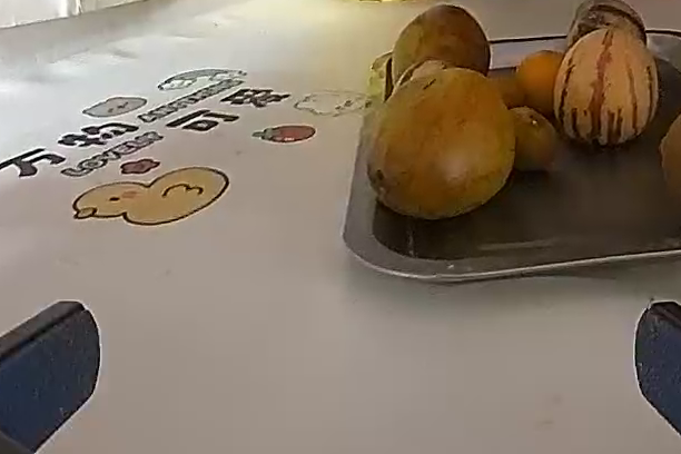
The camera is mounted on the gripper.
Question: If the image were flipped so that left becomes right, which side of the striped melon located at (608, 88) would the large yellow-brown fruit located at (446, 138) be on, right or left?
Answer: Right.

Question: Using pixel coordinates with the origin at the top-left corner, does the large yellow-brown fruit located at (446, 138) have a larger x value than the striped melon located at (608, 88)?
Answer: No.

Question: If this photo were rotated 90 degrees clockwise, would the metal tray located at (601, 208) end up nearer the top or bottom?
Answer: Bottom.

